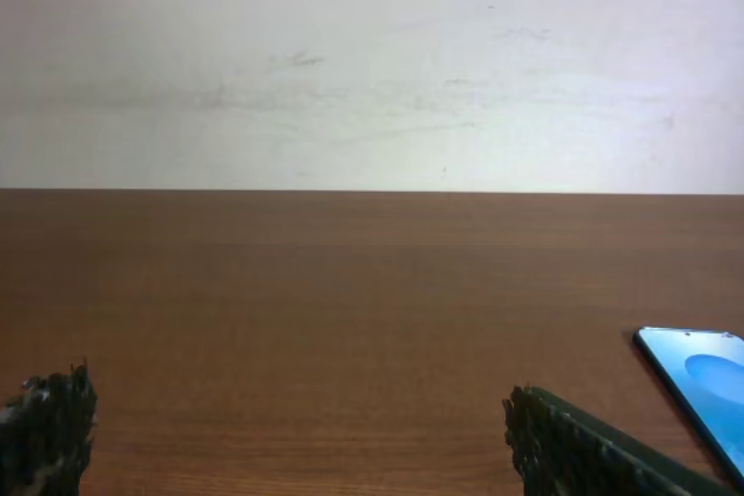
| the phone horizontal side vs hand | right |
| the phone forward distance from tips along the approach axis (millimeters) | 186 |
